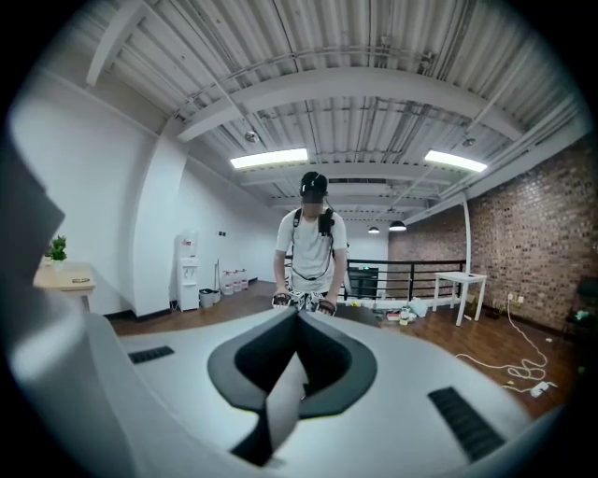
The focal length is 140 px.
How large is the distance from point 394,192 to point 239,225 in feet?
13.917

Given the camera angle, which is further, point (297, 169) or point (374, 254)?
point (374, 254)

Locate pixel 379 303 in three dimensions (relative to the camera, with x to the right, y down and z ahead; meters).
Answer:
(1.573, 1.294, 2.325)

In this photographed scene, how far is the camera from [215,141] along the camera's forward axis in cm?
213.5

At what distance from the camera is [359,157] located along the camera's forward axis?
2.501 meters

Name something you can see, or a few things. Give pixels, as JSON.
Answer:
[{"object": "person", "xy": [311, 247]}]

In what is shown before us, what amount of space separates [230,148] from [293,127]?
139.4 centimetres

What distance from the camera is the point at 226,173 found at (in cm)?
287.5

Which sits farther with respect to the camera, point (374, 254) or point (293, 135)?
point (374, 254)

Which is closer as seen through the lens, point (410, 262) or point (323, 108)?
point (323, 108)

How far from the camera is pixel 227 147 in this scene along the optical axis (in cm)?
233.8

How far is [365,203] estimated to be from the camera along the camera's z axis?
4263mm

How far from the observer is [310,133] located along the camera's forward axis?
2.030 meters

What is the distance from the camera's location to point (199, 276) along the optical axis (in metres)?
2.405

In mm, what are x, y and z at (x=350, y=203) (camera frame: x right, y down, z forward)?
(1745, -1105, 4399)

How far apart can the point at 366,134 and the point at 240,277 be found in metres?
4.061

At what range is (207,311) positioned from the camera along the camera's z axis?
1.981 metres

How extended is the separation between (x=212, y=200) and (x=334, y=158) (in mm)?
2720
